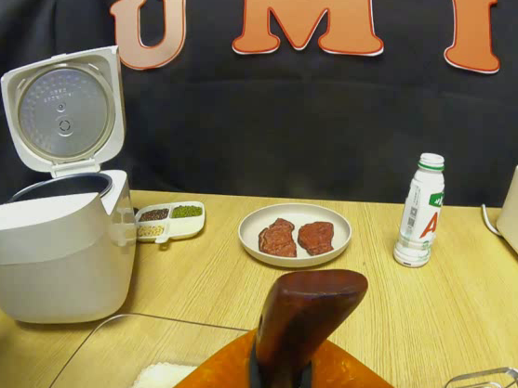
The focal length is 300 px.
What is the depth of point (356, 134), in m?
0.68
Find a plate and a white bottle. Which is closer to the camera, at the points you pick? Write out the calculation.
Plate: pixel (297, 212), depth ≈ 62.0 cm
White bottle: pixel (425, 198), depth ≈ 39.7 cm
Depths: 39.7 < 62.0
Closer: white bottle
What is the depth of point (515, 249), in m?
0.42
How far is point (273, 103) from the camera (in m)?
0.69
